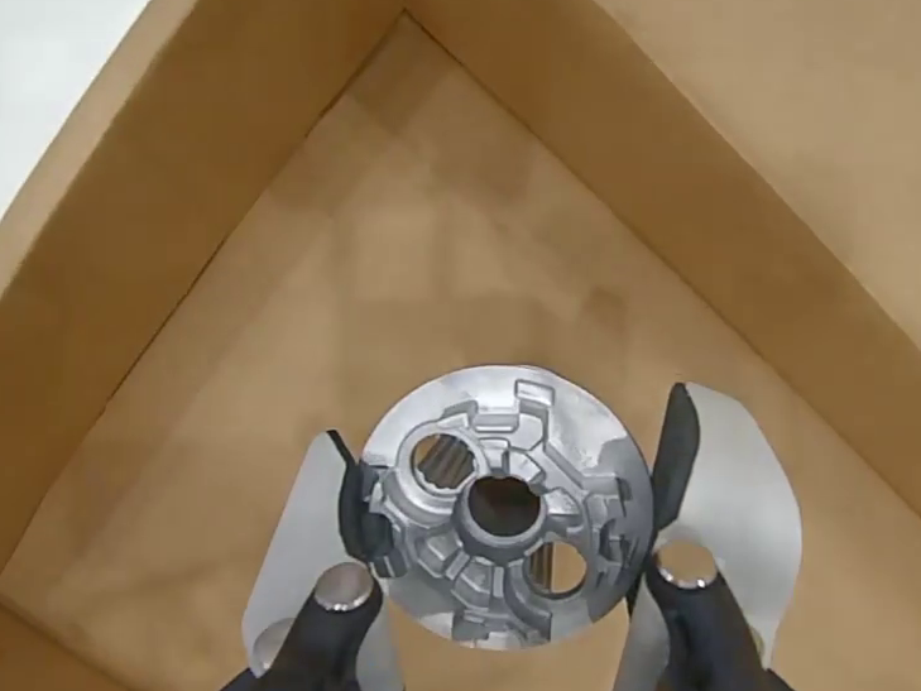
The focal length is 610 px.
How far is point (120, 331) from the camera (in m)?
0.137
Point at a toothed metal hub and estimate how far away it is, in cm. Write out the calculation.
Pixel: (514, 490)
Edge pixels: (495, 366), (525, 645)
Size in pixels = √((525 - 495)² + (645 - 366)²) = 281 px
Real size ≈ 5.2 cm
Depth = focal length × real size / size in pixels = 610 × 5.2 / 281 = 11.3 cm
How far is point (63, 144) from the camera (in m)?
0.090
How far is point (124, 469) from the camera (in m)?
0.165
